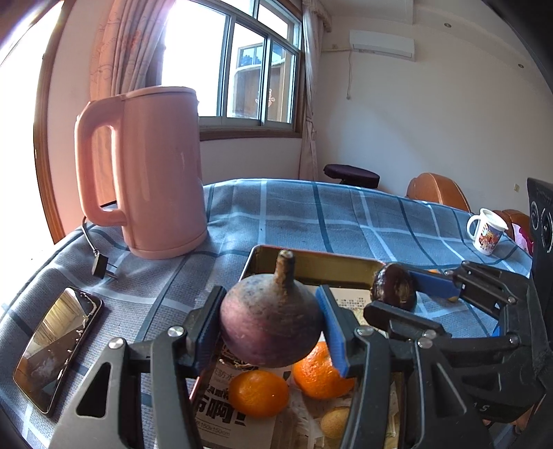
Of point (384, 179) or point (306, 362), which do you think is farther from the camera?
point (384, 179)

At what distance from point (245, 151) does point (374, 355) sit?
63.32 inches

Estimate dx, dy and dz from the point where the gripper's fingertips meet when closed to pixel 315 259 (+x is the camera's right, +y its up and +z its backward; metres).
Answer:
(0.049, 0.010, -0.096)

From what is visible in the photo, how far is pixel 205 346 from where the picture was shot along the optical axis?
7.6cm

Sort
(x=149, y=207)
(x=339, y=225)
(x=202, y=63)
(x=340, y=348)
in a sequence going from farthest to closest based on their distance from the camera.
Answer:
(x=202, y=63), (x=339, y=225), (x=149, y=207), (x=340, y=348)

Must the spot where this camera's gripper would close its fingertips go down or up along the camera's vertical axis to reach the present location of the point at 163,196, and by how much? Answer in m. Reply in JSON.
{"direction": "up", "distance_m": 0.087}

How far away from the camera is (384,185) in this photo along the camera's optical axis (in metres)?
2.223

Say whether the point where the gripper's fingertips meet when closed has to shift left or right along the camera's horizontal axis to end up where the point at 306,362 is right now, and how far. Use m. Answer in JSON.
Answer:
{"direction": "right", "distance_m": 0.025}

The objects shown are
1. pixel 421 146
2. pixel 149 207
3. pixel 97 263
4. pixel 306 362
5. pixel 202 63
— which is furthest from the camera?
pixel 421 146

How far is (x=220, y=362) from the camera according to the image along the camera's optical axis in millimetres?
140

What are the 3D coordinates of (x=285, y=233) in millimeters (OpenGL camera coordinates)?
(24, 4, -342)

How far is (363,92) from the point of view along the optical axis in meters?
1.879

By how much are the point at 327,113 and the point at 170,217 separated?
8.468ft

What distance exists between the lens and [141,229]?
24.5cm

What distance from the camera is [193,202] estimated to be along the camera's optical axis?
0.285 metres

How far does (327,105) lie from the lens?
7.095 feet

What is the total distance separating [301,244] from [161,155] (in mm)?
237

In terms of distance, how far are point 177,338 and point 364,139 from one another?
2636mm

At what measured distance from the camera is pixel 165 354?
0.061m

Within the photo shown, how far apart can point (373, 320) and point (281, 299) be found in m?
0.073

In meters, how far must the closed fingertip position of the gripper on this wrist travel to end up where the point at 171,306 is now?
0.119

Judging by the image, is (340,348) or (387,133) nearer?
(340,348)

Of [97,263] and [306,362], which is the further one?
[97,263]

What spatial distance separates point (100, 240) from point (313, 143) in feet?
7.881

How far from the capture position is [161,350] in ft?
0.203

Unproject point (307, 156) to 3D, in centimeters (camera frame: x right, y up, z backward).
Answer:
(43.1, 92.1, -229.9)

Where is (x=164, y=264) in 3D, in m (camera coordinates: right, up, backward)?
(-0.140, -0.037, -0.253)
